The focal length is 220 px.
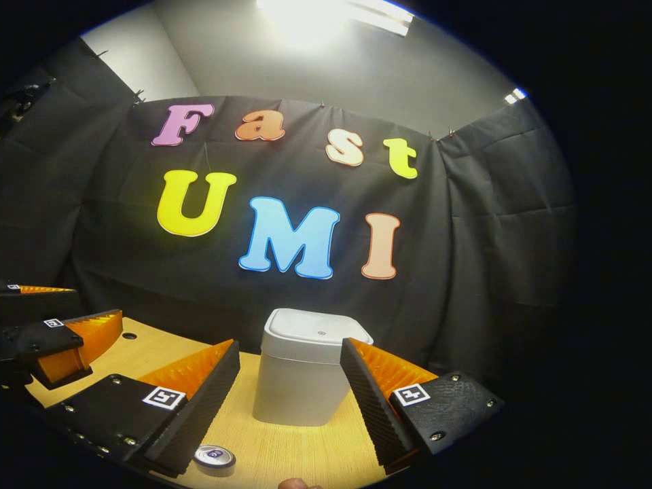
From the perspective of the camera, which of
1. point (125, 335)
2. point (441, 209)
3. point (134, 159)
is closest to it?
point (125, 335)

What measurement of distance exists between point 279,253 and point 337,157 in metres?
0.543

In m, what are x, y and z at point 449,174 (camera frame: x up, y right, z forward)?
(0.442, 0.708, 1.012)

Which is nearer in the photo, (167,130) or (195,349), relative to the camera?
(195,349)

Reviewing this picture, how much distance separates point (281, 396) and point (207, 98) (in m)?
1.368

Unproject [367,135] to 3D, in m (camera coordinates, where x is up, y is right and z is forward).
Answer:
(0.633, 0.238, 0.971)

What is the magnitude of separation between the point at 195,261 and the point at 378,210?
76.1 centimetres

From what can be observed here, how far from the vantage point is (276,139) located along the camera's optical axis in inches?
32.44

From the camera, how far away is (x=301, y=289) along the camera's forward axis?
0.758 meters

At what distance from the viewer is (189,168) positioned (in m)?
0.673

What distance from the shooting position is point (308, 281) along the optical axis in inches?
30.25

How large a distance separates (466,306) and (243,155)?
3.947ft

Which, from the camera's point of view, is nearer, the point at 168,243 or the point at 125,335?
the point at 125,335

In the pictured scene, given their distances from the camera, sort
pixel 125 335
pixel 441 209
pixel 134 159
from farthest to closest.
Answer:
pixel 441 209, pixel 134 159, pixel 125 335

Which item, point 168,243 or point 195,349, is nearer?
point 195,349

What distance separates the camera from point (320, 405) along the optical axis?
1.014 feet

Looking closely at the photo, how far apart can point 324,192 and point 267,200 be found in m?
0.231

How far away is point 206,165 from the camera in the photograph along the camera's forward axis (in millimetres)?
704

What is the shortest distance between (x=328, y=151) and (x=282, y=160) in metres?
0.219

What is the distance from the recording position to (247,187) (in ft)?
2.479

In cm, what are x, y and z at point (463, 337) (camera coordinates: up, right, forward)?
(-44.8, 63.2, 72.8)

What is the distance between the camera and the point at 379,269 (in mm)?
845

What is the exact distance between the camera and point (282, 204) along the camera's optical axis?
785 millimetres
